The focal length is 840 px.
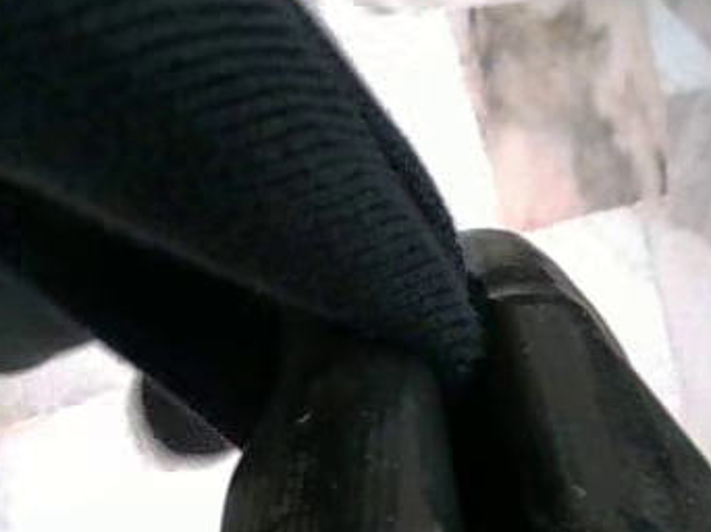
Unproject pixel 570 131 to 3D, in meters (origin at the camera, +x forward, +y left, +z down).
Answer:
(1.053, -0.261, -0.162)

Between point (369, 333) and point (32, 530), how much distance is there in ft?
2.232

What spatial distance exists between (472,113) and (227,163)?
97.3 cm

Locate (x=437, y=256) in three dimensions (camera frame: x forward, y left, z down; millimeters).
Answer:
(66, -6, -1)

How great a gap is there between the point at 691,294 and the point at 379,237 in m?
1.056

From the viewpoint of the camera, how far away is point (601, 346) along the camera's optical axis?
6.9 cm

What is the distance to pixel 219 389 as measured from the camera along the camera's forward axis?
0.288ft

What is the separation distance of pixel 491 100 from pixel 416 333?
99.0 cm

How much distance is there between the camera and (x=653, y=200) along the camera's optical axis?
106.7cm

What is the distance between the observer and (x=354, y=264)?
61 millimetres

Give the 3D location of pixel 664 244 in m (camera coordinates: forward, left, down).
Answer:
(1.049, -0.372, -0.025)

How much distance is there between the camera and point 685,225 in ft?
3.524

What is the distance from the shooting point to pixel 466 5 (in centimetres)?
106.0

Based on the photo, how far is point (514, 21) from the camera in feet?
3.550

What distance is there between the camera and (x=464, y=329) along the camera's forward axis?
2.66 inches

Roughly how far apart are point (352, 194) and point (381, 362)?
13mm

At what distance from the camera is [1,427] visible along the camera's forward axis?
0.673 metres
